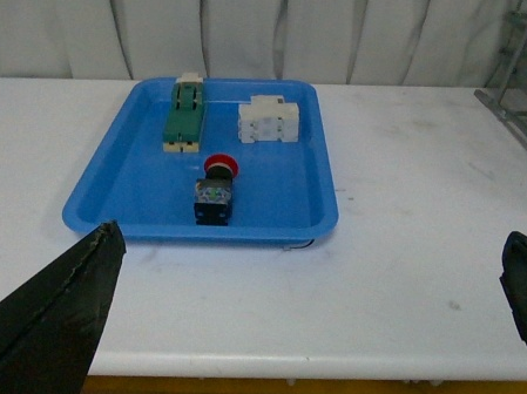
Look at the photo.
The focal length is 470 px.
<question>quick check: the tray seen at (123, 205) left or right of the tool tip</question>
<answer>Left</answer>
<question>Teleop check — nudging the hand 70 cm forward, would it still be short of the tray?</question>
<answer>No</answer>
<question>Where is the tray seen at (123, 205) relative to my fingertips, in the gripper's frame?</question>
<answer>Left by 15.8 cm / down by 25.5 cm / forward by 31.8 cm</answer>
